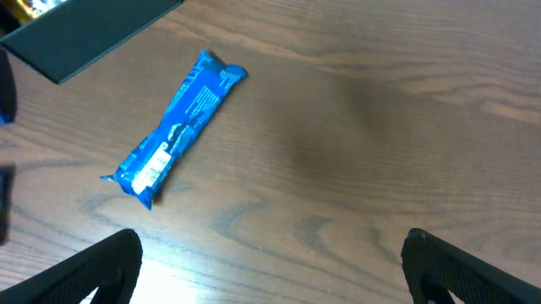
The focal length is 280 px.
At what distance from the camera does pixel (52, 166) appear?

29.5 centimeters.

Next, the distance between pixel (20, 200) and pixel (446, 165).

48.4 centimeters.

How far does the camera sit from pixel (485, 94)?

36.6 centimeters.

ok so pixel (498, 204) and pixel (20, 200), which one is further away from the camera in this shot

Pixel (498, 204).

What's the 3D distance pixel (306, 95) to pixel (498, 204)?

27.0 centimeters.

Pixel (306, 95) is less than 70 centimeters from camera, true? Answer yes or no.

Yes.

If I'm looking through this camera, how far away is pixel (259, 119)?

32.8 centimeters.

Say how far pixel (485, 94) is from pixel (52, 166).

54.0 centimeters.

